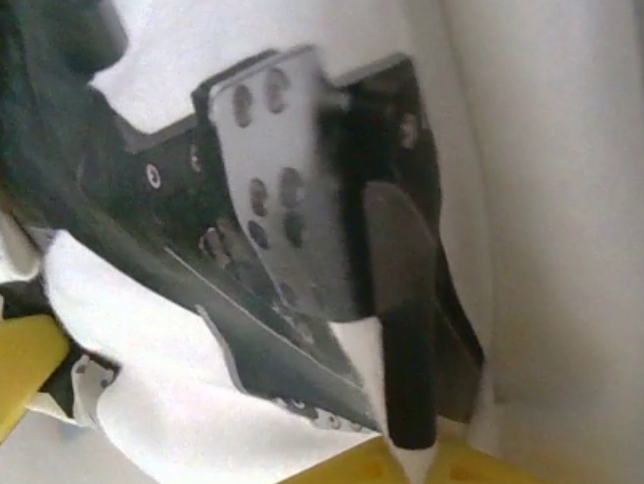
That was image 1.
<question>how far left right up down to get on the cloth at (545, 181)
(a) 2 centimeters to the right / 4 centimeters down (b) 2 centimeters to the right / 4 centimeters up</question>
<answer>(b) 2 centimeters to the right / 4 centimeters up</answer>
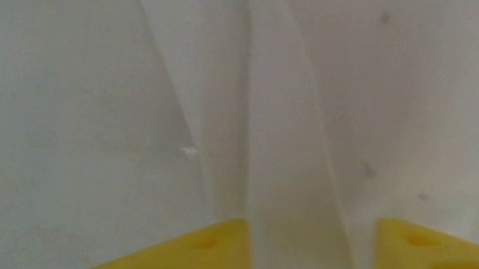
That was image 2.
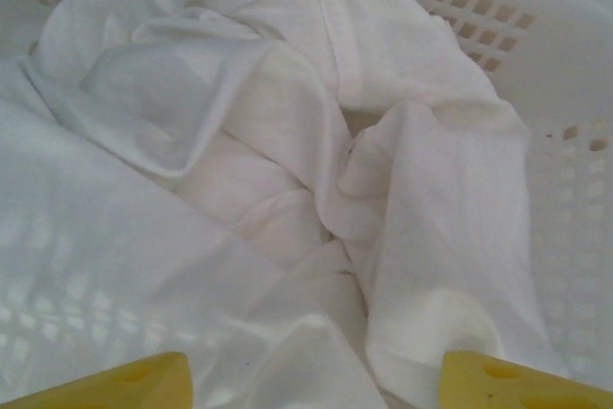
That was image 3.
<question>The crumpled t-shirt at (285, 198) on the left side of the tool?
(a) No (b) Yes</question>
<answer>(b) Yes</answer>
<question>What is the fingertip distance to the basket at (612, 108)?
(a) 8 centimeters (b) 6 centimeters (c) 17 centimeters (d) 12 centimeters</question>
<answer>(c) 17 centimeters</answer>
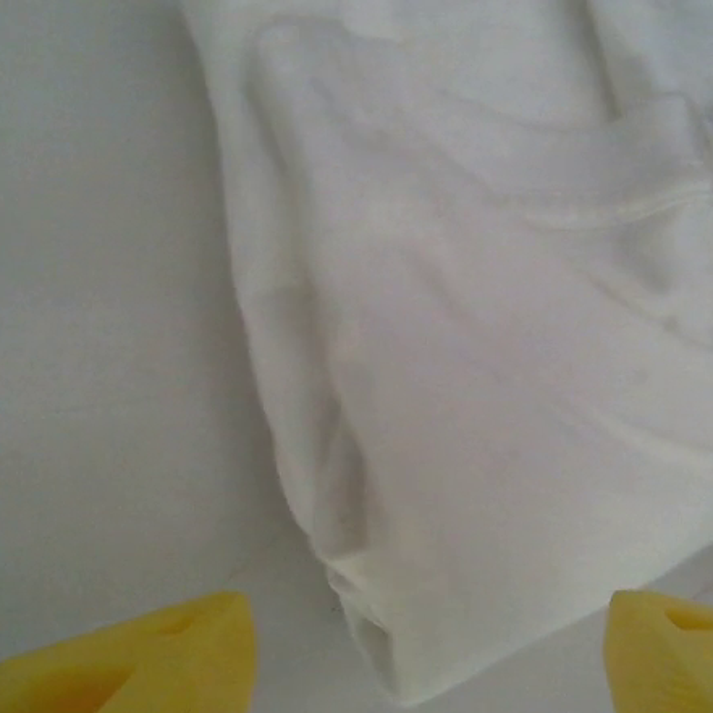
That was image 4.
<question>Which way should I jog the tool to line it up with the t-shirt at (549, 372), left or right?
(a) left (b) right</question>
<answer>(b) right</answer>
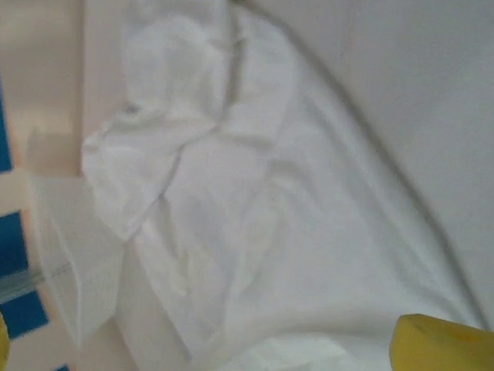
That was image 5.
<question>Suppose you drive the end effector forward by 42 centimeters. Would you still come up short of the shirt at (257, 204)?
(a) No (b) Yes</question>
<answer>(a) No</answer>
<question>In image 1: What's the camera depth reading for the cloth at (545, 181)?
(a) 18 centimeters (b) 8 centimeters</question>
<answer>(b) 8 centimeters</answer>
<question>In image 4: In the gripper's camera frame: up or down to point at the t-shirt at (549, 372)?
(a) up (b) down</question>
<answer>(a) up</answer>
